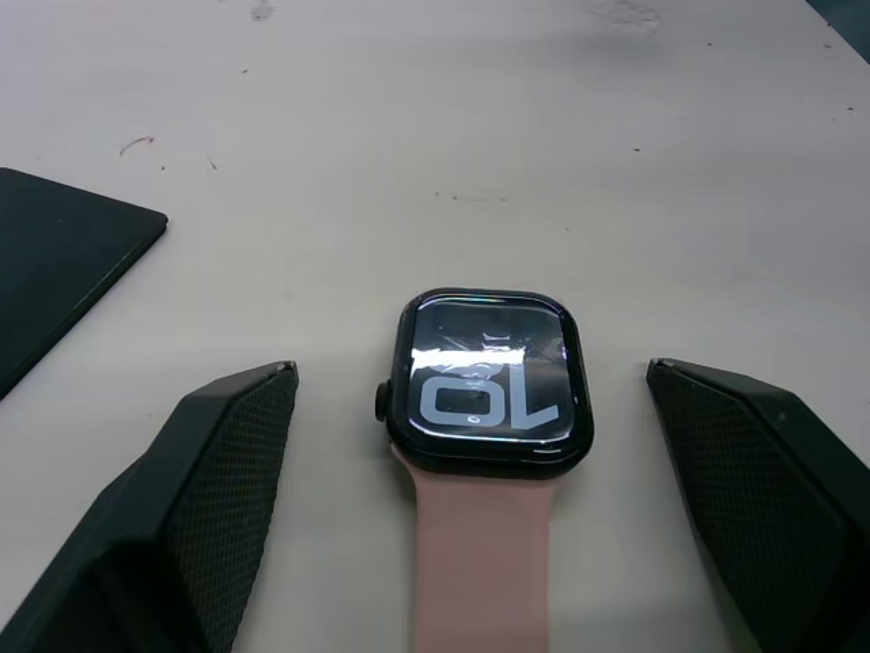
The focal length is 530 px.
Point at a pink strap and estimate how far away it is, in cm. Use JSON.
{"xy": [481, 527], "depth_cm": 8.2}
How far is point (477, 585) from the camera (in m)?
0.079
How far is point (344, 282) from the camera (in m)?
0.117
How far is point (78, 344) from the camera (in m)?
0.108
